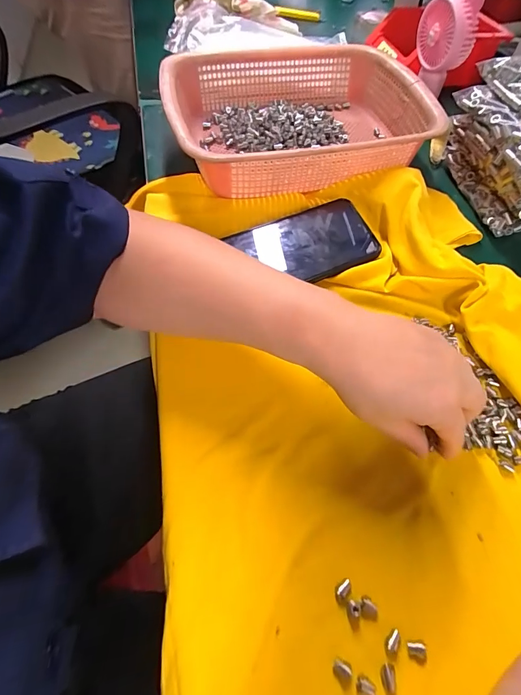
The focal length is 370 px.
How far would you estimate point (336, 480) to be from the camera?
0.27 meters

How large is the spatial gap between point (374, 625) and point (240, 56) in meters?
0.55

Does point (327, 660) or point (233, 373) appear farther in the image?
point (233, 373)

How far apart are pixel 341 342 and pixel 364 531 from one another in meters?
0.13

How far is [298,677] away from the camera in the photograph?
227 mm

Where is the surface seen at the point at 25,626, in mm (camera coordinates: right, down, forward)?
(-121, 143, 235)

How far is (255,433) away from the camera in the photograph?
0.28 meters

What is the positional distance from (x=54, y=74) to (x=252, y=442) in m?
1.23

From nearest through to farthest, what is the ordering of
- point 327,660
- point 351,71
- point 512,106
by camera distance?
point 327,660, point 512,106, point 351,71

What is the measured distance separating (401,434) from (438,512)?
0.208 ft

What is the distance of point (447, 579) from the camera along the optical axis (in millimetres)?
242

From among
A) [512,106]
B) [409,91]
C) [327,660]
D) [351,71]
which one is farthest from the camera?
[351,71]

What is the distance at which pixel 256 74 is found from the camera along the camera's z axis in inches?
17.03

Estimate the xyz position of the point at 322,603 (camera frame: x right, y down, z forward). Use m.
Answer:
(0.040, 0.148, 0.239)

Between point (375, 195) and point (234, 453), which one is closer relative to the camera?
point (234, 453)

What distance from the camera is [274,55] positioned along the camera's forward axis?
0.41 meters

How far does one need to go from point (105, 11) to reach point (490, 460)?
1.03 meters

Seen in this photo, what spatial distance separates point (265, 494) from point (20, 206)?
0.23 metres

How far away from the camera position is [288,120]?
0.40 m

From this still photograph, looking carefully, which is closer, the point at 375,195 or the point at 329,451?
the point at 329,451

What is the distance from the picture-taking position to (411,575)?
244 millimetres

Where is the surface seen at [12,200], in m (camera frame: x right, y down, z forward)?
(-0.131, -0.081, 0.203)

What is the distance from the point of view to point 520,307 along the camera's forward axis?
0.30 meters
